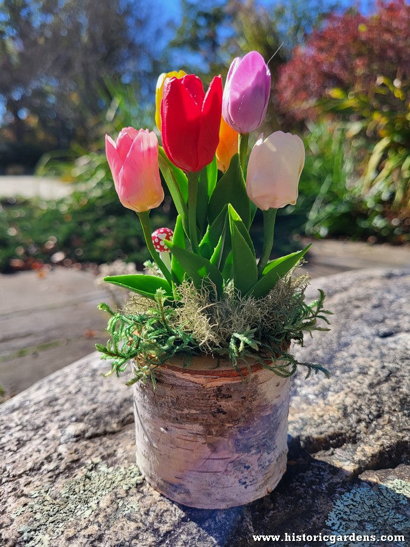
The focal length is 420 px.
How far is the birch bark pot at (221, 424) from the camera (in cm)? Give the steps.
Endpoints: (135, 432), (287, 432)
Physical size ~ 11.0 cm
Size in the image = 287 - 135 = 152 px
Depth = focal length * physical size / size in the image = 420 * 11.0 / 152 = 30.4 cm
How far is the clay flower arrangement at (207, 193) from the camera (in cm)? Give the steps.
Endpoints: (236, 57), (236, 367)
Physical size ~ 21.4 cm
Size in the image = 367 - 57 = 310 px
Depth = focal length * physical size / size in the image = 420 * 21.4 / 310 = 29.0 cm
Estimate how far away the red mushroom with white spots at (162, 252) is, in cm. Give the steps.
Endpoints: (171, 229), (168, 270)
Physical size ~ 3.1 cm
Size in the image = sqrt((171 - 168)**2 + (270 - 229)**2) = 41 px
Depth = focal length * physical size / size in the image = 420 * 3.1 / 41 = 31.8 cm
